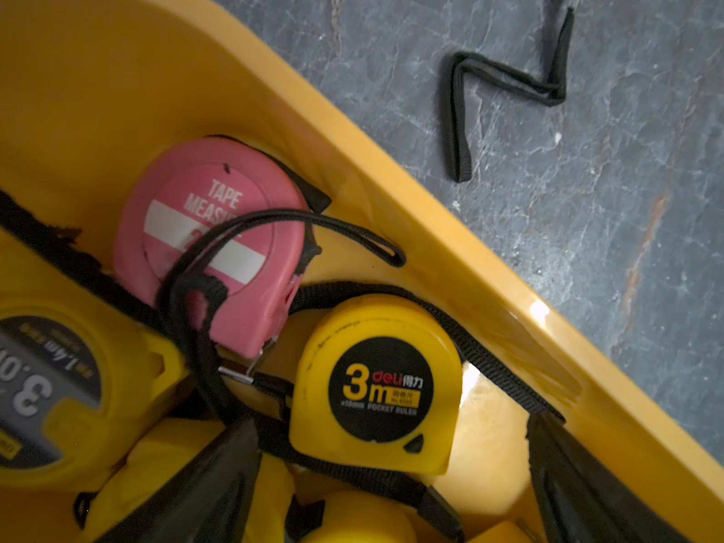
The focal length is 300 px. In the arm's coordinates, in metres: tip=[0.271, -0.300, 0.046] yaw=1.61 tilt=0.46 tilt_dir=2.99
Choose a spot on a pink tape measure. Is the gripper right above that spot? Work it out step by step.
Pink tape measure: pixel (211, 182)
Going straight down, the gripper lands at: (388, 426)
Offset right in the picture ~ -0.055 m
Offset up in the picture ~ 0.075 m
Picture right, in the arm's axes = (cos(yaw), sin(yaw)) = (cos(1.61), sin(1.61)) = (-0.039, 0.999)
Picture up, in the arm's axes = (-sin(yaw), cos(yaw)) = (-0.999, -0.039)
Move = offset right * picture right + offset up * picture up = -0.055 * (-0.039, 0.999) + 0.075 * (-0.999, -0.039) = (-0.073, -0.058) m
New position = tip + move = (0.271, -0.300) + (-0.073, -0.058) = (0.198, -0.358) m
Distance to move = sqrt((-0.073)**2 + (-0.058)**2) = 0.093 m
Lined up (within 0.02 m)? 0.093 >= 0.02, so no
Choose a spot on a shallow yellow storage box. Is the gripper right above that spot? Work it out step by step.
Shallow yellow storage box: pixel (84, 83)
Going straight down, the gripper lands at: (388, 426)
Offset right in the picture ~ -0.073 m
Offset up in the picture ~ 0.092 m
Picture right, in the arm's axes = (cos(yaw), sin(yaw)) = (cos(1.61), sin(1.61)) = (-0.039, 0.999)
Picture up, in the arm's axes = (-sin(yaw), cos(yaw)) = (-0.999, -0.039)
Move = offset right * picture right + offset up * picture up = -0.073 * (-0.039, 0.999) + 0.092 * (-0.999, -0.039) = (-0.089, -0.077) m
New position = tip + move = (0.271, -0.300) + (-0.089, -0.077) = (0.182, -0.377) m
Distance to move = sqrt((-0.089)**2 + (-0.077)**2) = 0.118 m
Lined up (within 0.02 m)? 0.118 >= 0.02, so no
